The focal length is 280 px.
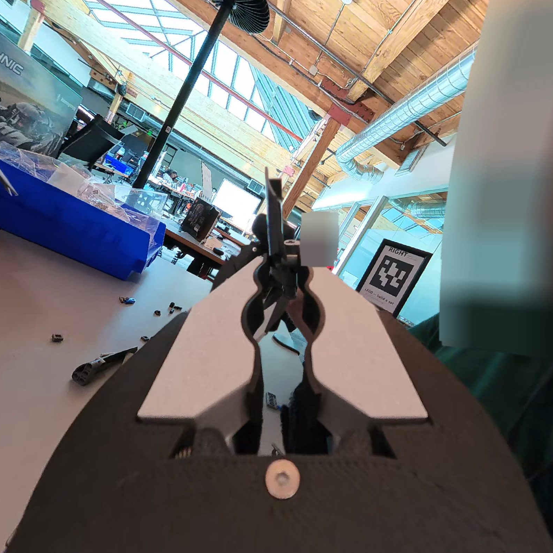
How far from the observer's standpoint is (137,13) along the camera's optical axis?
525.8cm

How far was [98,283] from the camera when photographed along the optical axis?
18.28 inches

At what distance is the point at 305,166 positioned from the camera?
14.101 feet

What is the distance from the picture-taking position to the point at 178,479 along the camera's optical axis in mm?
48

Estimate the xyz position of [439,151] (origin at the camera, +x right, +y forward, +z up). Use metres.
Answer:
(2.094, 3.583, 1.569)

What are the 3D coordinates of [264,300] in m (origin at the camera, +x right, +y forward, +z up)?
(-0.014, 0.339, -0.032)

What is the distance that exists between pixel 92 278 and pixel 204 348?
1.573 feet

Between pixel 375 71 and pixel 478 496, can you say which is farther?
pixel 375 71

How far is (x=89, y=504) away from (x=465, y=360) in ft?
1.350

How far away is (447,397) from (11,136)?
739 millimetres

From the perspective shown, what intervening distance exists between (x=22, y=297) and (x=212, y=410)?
0.386 meters

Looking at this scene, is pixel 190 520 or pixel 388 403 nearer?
pixel 190 520

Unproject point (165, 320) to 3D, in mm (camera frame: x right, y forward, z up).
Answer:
(-181, 465, -76)

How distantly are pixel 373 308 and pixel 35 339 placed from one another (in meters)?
0.336

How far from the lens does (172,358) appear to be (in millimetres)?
77

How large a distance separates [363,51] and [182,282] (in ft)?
13.604

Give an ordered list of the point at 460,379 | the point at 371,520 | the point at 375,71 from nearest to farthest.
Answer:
the point at 371,520
the point at 460,379
the point at 375,71

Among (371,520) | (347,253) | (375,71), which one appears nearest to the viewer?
(371,520)

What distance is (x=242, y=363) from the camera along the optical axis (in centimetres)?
7.5

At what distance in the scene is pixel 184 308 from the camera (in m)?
0.553

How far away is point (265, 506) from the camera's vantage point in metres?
0.045

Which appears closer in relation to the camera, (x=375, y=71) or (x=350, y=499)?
(x=350, y=499)

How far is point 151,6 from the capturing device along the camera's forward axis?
16.505 feet
